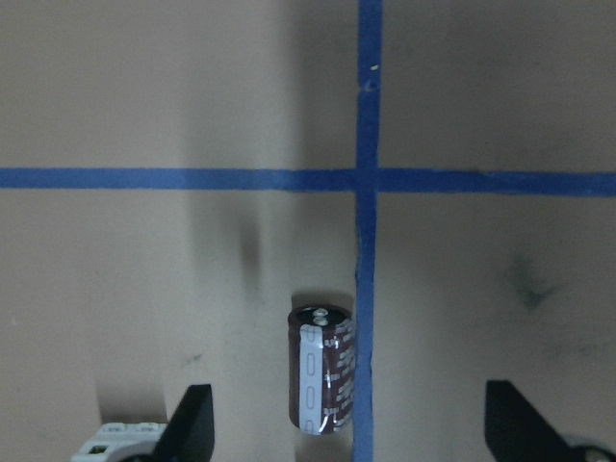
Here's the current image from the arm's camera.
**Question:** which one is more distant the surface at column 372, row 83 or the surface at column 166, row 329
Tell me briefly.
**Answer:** The surface at column 166, row 329.

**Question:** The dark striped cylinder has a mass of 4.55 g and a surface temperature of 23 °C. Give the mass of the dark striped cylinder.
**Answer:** 4.55 g

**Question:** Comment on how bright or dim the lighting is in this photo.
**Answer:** Fairly dim

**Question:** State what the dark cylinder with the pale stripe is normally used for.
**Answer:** Storing electrical energy

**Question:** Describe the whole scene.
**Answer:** A dark cylindrical component with a pale stripe, which looks like a capacitor, lies on a grey surface beside a blue line. Two blue lines cross on the surface, forming a grid-like pattern. Dark gripper fingers show at the bottom of the view, with part of a whitish object near the left one.

